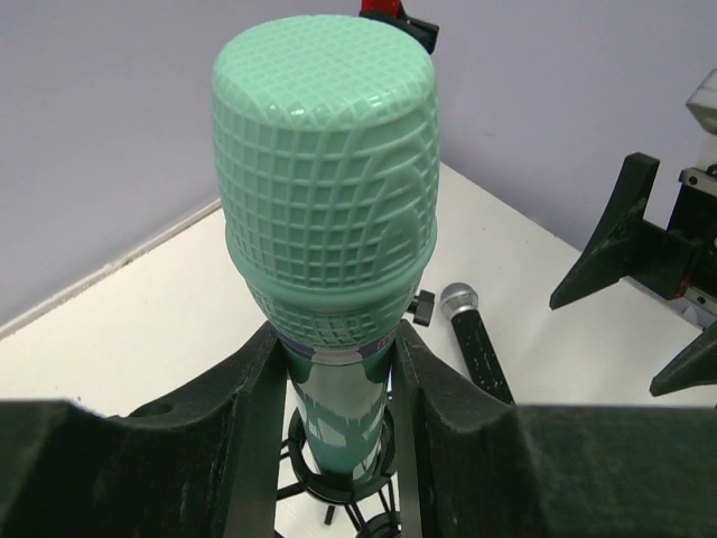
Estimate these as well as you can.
1. In three-dimensional space, how far apart are the point at (139,360) and the point at (83,453)?
approx. 0.562 m
2. Give the depth of the point at (83,453) relative to the camera.
approx. 0.039 m
3. If you measured from the camera, would the point at (254,356) or the point at (667,263) be closer?
the point at (254,356)
4. Measured from the camera, is the point at (625,215) farther than the point at (453,260)? Answer yes or no.
no
